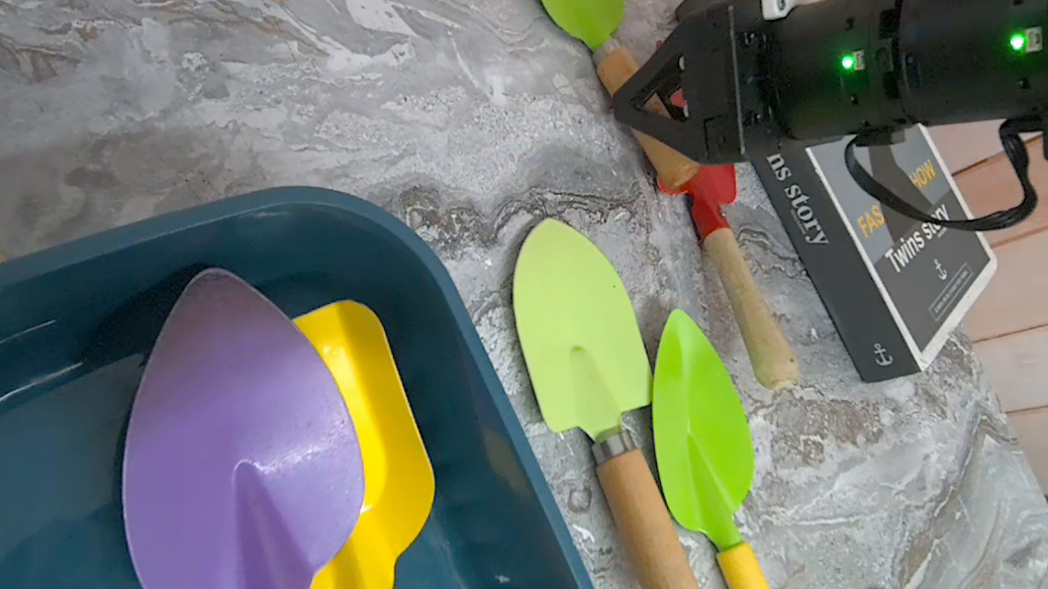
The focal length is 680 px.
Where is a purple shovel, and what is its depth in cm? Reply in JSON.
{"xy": [244, 452], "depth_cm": 21.9}
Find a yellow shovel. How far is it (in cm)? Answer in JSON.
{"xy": [345, 330], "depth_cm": 23.2}
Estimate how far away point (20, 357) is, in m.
0.20
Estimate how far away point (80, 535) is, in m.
0.20
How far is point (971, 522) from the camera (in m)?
0.48
